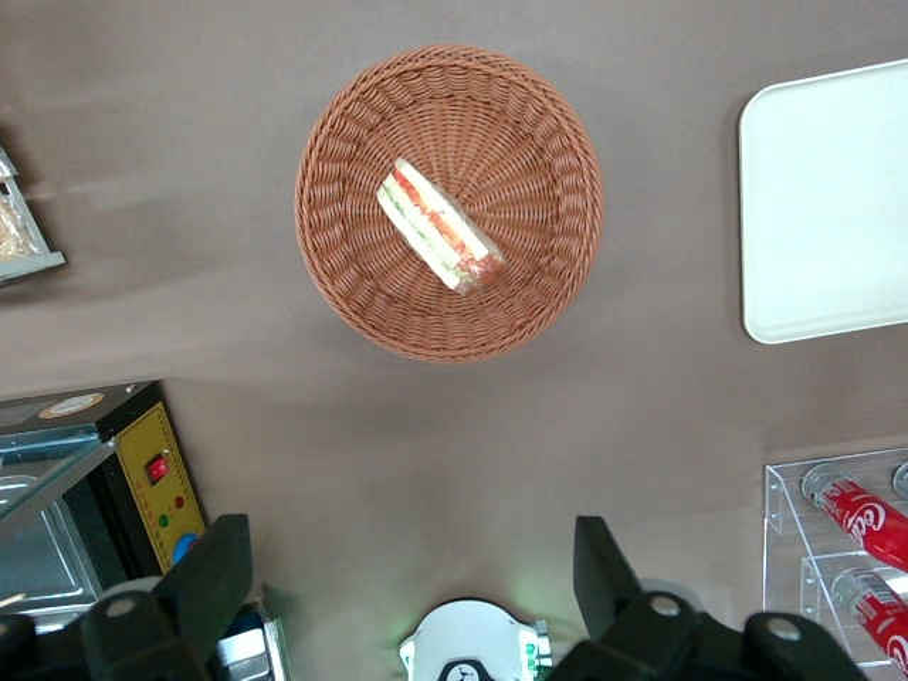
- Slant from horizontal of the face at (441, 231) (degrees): 44 degrees
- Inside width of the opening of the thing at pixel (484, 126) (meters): 0.273 meters
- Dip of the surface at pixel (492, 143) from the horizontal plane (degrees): 6 degrees
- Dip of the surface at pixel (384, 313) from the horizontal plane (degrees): 57 degrees
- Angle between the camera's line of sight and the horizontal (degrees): 73 degrees
